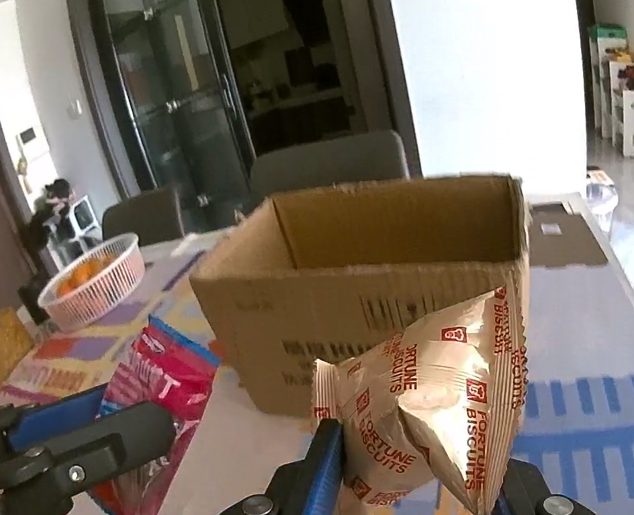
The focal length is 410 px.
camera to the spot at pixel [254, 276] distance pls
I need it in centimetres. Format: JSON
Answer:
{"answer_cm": 26.0}
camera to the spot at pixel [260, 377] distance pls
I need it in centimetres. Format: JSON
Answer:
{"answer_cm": 32.0}
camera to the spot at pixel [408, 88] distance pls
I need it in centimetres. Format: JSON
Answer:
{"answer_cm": 128.4}
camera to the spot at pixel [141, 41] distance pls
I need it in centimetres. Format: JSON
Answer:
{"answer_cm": 166.0}
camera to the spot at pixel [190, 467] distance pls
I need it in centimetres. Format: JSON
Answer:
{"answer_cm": 32.1}
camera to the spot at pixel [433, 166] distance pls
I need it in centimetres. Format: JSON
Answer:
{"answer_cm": 138.9}
